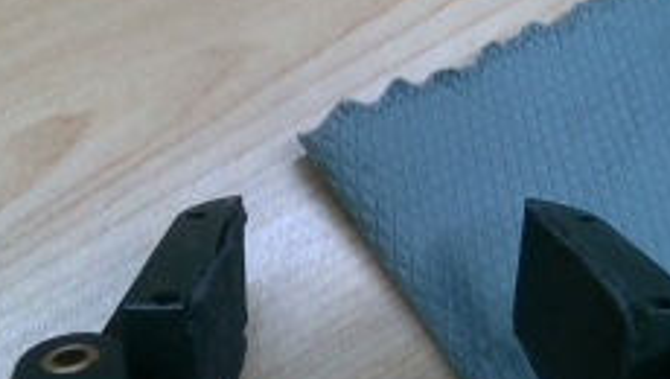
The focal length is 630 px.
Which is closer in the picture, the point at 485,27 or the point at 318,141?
the point at 318,141

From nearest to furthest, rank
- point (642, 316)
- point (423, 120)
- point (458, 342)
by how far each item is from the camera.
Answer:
point (642, 316) → point (458, 342) → point (423, 120)

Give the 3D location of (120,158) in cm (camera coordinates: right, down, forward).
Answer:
(-4.3, -0.6, 12.5)

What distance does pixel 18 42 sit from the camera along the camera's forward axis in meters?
0.136

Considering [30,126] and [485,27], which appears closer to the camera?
[30,126]

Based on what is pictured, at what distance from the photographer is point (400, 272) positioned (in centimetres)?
11.8

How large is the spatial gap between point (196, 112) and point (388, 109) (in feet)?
0.132

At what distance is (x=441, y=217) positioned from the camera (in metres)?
0.124

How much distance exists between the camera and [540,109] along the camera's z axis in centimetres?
13.9

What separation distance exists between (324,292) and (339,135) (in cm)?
3.3

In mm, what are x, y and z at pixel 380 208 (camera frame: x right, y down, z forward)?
(9, 4, 122)

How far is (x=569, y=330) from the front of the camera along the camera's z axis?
0.263ft

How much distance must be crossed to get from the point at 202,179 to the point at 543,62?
0.081 metres

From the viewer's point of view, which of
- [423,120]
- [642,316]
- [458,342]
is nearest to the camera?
[642,316]

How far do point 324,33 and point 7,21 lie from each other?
0.070 metres

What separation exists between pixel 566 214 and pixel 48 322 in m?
0.087

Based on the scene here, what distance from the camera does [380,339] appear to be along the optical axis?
0.368 feet

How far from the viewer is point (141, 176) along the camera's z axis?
12.3 cm

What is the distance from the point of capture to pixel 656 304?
69 mm

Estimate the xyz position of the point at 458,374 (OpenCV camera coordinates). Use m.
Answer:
(0.022, 0.033, 0.110)

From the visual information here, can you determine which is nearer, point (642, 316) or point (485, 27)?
point (642, 316)

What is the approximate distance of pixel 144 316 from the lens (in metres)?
0.068

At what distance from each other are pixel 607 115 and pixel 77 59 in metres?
0.116
